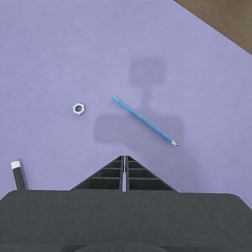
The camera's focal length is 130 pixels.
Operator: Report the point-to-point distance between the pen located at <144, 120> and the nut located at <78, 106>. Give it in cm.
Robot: Close to 12.2 cm.
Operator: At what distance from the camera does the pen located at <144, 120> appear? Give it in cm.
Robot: Close to 23.1 cm.
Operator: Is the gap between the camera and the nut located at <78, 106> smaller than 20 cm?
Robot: No.
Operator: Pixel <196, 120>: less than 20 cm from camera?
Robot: No.
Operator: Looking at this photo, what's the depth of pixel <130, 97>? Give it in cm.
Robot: Close to 25.0 cm.
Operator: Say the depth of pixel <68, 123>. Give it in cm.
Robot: It's 23.9 cm away.
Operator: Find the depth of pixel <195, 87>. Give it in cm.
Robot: It's roughly 25.5 cm from the lens.
